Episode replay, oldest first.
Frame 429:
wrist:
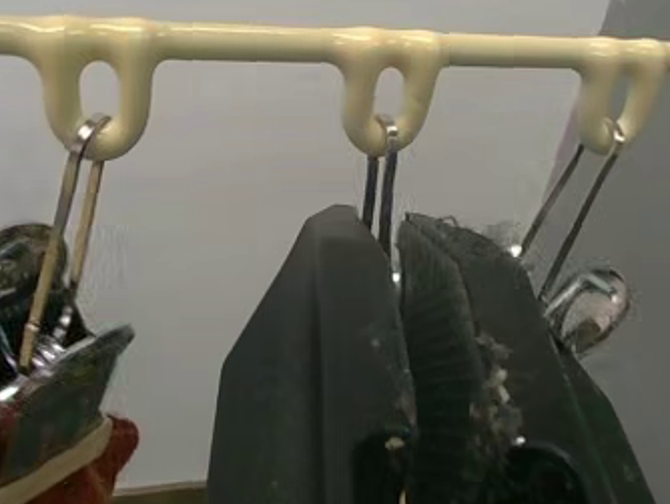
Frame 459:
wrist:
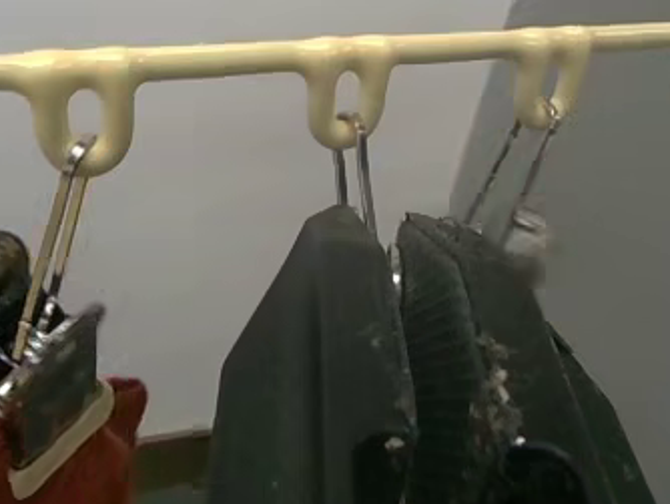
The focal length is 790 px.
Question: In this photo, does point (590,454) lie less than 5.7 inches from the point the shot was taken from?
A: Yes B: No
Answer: A: Yes

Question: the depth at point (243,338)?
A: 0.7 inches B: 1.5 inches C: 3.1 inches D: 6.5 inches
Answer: C: 3.1 inches

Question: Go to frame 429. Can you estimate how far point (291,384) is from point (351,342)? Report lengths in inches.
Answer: 0.3 inches

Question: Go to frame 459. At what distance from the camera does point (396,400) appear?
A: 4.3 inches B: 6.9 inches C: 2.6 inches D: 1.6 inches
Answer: C: 2.6 inches

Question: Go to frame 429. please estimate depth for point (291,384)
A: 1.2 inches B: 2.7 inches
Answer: B: 2.7 inches

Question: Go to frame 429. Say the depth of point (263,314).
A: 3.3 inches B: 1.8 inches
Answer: A: 3.3 inches

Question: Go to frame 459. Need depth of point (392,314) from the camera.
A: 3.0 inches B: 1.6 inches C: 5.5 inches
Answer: A: 3.0 inches

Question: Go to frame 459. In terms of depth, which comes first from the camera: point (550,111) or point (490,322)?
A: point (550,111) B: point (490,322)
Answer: B: point (490,322)

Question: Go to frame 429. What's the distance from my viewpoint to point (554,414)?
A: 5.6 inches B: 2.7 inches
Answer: B: 2.7 inches

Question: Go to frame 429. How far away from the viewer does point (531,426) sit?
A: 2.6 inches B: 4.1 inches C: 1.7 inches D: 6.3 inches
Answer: A: 2.6 inches

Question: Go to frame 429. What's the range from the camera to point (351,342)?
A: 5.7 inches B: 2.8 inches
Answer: B: 2.8 inches

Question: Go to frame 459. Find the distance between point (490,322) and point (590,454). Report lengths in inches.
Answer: 0.6 inches

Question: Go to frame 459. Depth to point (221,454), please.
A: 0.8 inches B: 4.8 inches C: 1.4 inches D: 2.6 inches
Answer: D: 2.6 inches

